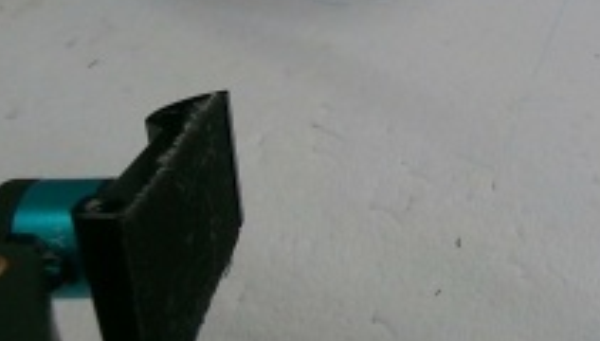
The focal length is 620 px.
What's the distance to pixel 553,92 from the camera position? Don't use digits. Nine inches.
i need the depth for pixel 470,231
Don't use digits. Eight inches.
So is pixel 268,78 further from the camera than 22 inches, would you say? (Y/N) N.
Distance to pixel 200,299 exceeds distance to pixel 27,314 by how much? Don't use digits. One inch.
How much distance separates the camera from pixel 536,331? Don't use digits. Seven inches.
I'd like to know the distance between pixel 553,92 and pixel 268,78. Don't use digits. Four inches.
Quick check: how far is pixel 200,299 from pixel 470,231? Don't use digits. Five inches.
